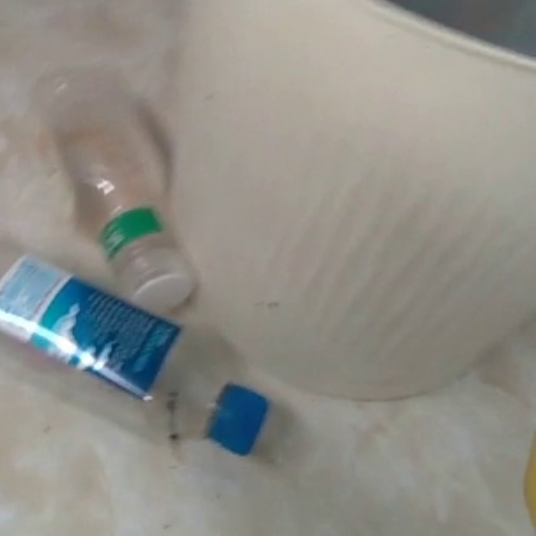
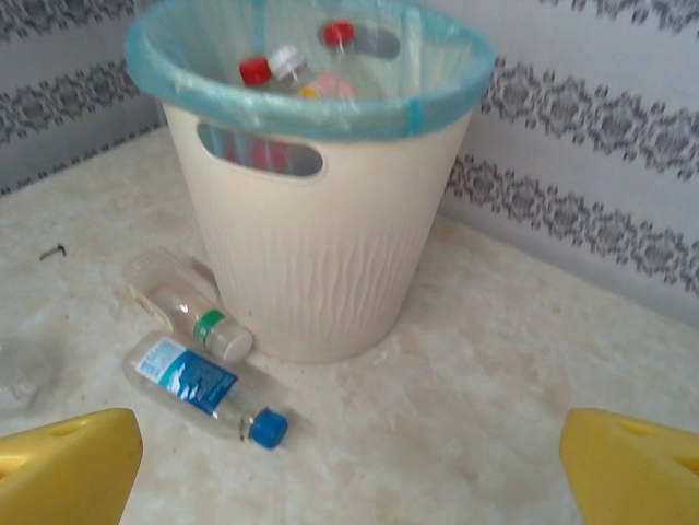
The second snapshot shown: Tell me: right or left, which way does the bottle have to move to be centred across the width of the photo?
Right

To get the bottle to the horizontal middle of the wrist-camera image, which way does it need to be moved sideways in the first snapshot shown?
Right

